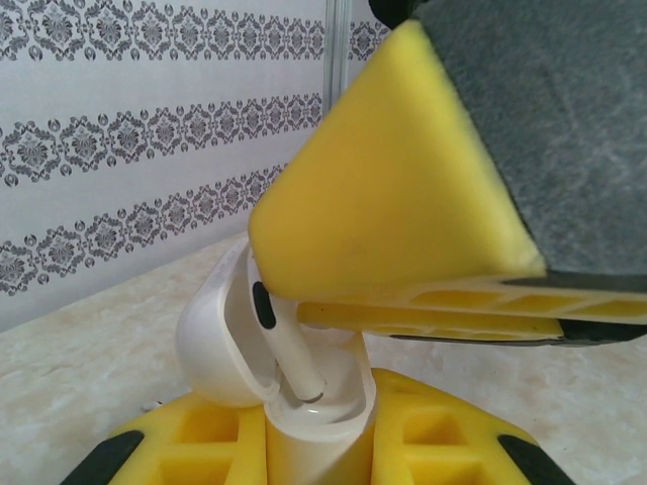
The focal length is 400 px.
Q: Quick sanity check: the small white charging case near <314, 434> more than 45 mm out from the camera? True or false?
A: True.
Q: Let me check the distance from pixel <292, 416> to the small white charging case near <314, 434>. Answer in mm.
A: 6 mm
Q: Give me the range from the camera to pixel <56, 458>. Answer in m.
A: Maybe 0.338 m.
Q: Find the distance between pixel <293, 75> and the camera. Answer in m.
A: 0.770 m.
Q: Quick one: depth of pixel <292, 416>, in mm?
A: It's about 68 mm away.
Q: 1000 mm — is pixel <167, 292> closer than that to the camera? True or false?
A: True.
